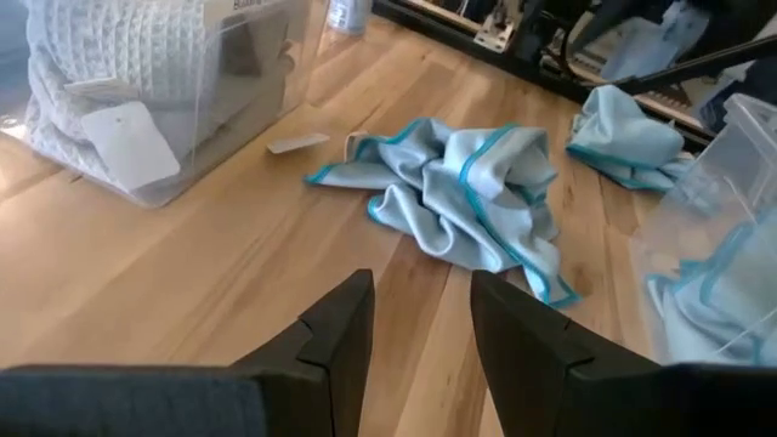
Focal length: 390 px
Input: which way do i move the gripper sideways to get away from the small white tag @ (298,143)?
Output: right
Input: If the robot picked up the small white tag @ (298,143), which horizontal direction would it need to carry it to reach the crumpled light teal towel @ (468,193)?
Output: right
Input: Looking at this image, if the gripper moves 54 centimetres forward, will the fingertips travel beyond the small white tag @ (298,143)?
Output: yep
